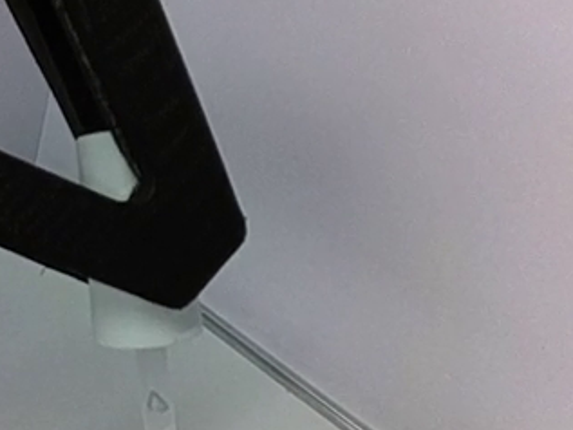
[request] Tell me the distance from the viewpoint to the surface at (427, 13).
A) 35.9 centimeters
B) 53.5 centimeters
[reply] B
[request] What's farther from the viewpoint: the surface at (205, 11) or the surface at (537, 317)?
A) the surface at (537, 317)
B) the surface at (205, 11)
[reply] B
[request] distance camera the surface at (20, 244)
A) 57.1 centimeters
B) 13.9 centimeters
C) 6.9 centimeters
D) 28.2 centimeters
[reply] C
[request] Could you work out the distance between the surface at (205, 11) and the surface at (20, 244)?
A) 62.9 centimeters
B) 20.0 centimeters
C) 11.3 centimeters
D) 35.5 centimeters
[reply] A
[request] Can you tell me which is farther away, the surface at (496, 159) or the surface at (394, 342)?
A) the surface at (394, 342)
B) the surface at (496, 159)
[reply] A
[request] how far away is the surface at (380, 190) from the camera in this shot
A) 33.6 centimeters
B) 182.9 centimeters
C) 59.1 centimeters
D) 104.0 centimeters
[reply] C
